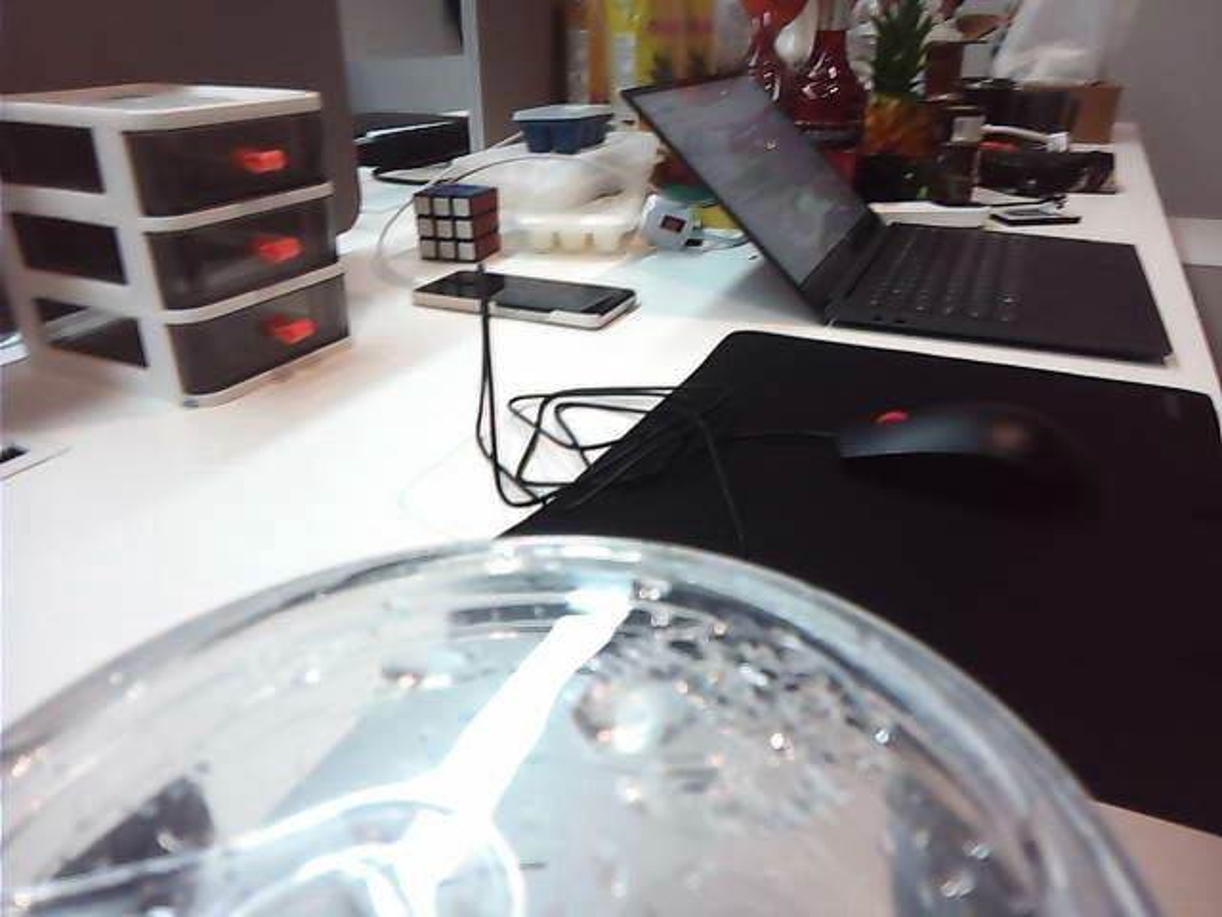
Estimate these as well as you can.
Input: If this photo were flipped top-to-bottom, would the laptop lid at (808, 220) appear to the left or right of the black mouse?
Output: Left
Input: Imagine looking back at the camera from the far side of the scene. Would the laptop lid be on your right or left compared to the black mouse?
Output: Right
